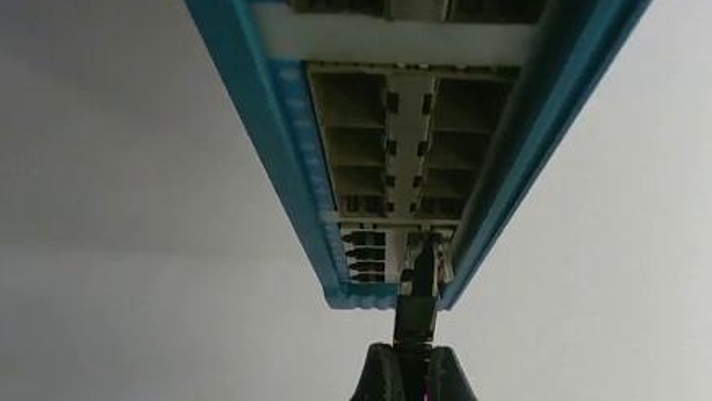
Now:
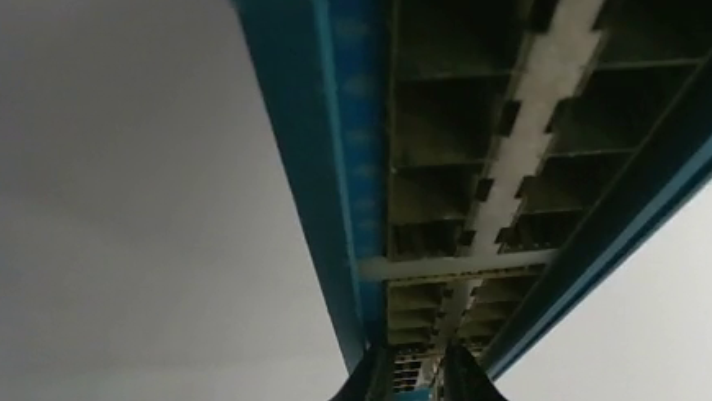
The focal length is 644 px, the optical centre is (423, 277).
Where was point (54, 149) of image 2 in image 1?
[50, 25]
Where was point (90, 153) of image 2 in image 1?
[88, 33]
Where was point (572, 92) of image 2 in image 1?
moved
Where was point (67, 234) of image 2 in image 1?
[57, 118]
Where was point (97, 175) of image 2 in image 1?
[93, 58]
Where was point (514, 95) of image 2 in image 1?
moved
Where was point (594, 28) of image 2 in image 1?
moved
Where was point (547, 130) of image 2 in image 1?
moved
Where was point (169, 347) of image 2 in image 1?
[152, 250]
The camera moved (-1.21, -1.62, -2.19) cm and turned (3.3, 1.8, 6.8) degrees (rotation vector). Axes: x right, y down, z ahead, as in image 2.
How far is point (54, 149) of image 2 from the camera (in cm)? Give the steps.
Match in image 1: (50, 25)
Lens distortion: small
Without the rotation = (50, 25) rotated by (-3.3, -1.8, -6.8) degrees = (5, 109)
Parallax in x = 5 - 54 = -49 px
Pixels from centre = 5 - 423 = -418 px
Depth = (focal length * move right - pixels from centre * move ahead) / parallax = (644 * (-1.21) - (-418) * (-2.19)) / (-49) = (-779.24 - 915.42) / (-49) = -1694.66 / (-49) = 34.6 cm
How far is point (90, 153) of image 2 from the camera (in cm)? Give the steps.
Match in image 1: (88, 33)
Lens distortion: small
Without the rotation = (88, 33) rotated by (-3.3, -1.8, -6.8) degrees = (44, 113)
Parallax in x = 44 - 90 = -46 px
Pixels from centre = 44 - 423 = -379 px
Depth = (focal length * move right - pixels from centre * move ahead) / parallax = (644 * (-1.21) - (-379) * (-2.19)) / (-46) = (-779.24 - 830.01) / (-46) = -1609.25 / (-46) = 35.0 cm
